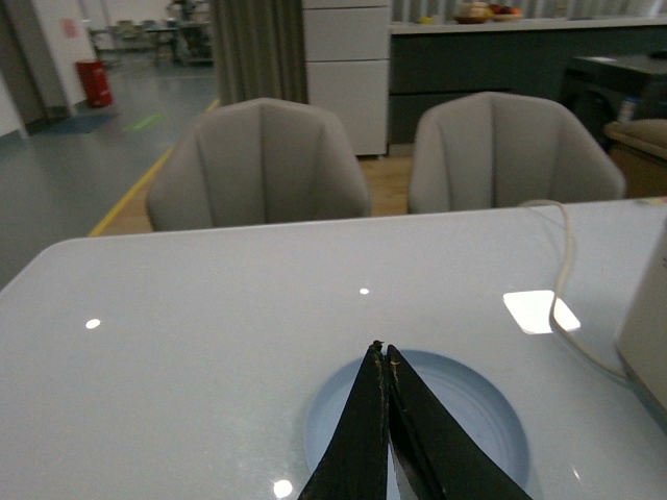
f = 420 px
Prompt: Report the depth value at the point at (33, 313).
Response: 59.1 centimetres

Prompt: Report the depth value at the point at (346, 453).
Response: 6.6 centimetres

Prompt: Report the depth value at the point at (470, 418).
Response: 40.8 centimetres

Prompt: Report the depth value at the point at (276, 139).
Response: 95.9 centimetres

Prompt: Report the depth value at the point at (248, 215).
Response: 100.4 centimetres

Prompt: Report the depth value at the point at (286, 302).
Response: 58.8 centimetres

